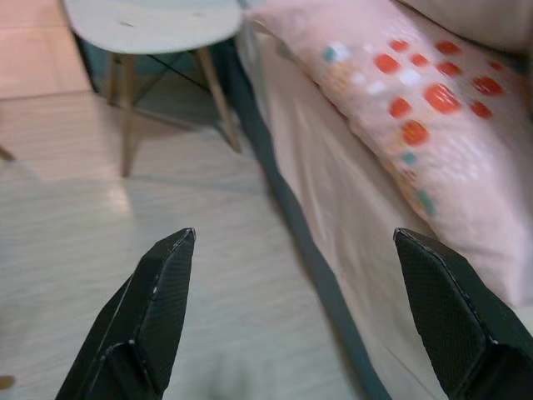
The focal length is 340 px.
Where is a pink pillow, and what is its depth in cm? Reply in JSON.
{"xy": [416, 125], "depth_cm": 38.8}
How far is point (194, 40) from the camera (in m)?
0.77
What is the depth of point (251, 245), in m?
0.87
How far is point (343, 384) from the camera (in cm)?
74.4
